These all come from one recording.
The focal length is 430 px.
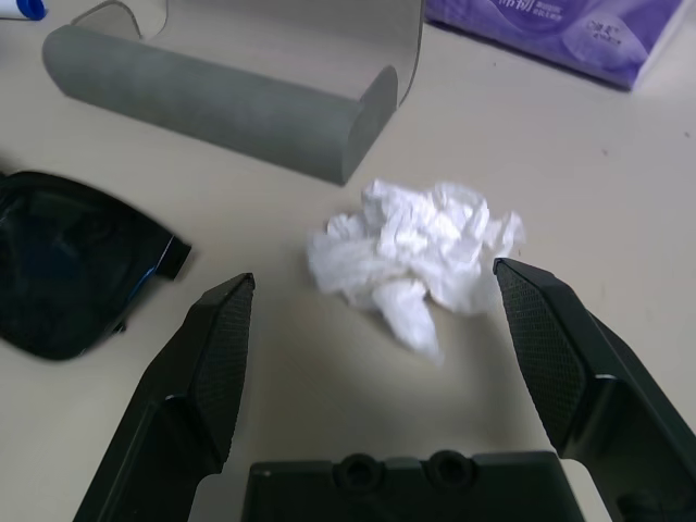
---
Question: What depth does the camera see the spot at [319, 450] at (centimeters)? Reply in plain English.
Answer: That's 11.5cm.

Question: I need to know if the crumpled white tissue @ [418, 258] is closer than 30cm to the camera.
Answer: yep

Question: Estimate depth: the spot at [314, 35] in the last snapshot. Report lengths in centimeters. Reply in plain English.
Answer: Depth: 22.6cm.

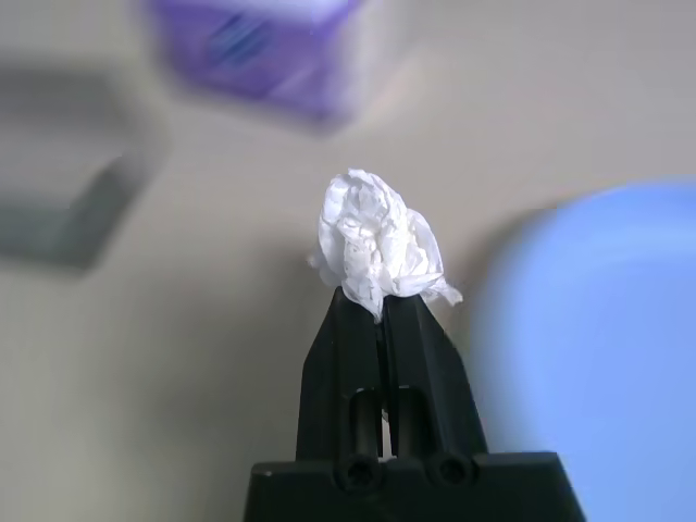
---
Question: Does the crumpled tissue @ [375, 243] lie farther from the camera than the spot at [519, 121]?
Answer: nope

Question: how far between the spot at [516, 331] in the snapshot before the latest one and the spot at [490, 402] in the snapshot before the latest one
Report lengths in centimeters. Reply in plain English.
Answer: My estimate is 2.5cm.

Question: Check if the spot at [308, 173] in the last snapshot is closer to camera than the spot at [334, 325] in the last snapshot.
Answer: nope

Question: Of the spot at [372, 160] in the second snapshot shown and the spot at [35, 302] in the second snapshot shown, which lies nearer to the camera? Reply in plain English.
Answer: It's the spot at [35, 302] in the second snapshot shown.

